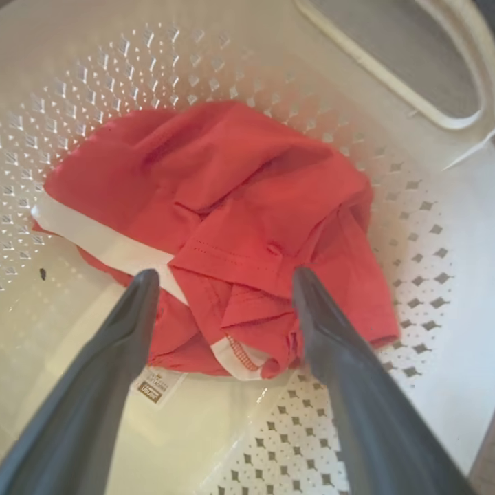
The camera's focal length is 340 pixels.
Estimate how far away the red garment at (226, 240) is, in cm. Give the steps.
Real size ≈ 17.6 cm
Opposite edges: (93, 267), (371, 211)
Size in pixels = √((371 − 93)² + (267 − 211)²) = 284 px
Depth = focal length × real size / size in pixels = 340 × 17.6 / 284 = 21.1 cm
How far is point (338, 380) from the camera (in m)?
0.075
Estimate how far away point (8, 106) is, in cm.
14.0
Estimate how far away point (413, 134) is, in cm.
15.4
